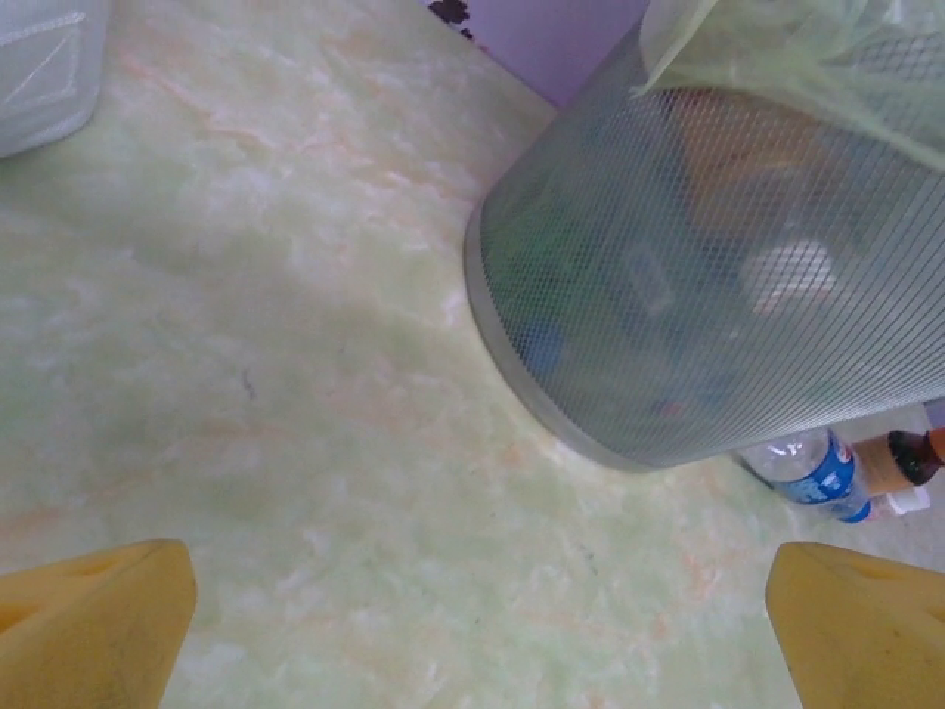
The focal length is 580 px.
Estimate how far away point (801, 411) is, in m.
0.239
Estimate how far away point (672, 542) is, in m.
0.340
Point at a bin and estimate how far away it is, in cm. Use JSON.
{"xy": [709, 296], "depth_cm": 21.8}
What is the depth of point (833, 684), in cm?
7.8
